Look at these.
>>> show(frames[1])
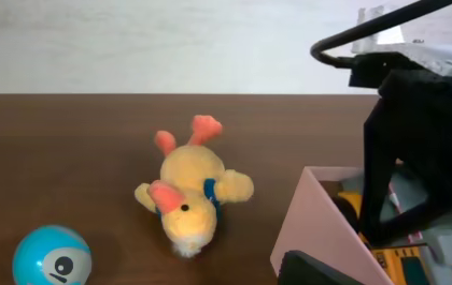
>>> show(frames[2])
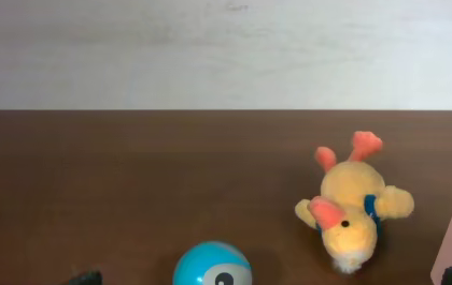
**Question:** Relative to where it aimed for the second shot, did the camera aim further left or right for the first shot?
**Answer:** right

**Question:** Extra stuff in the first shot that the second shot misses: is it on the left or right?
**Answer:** right

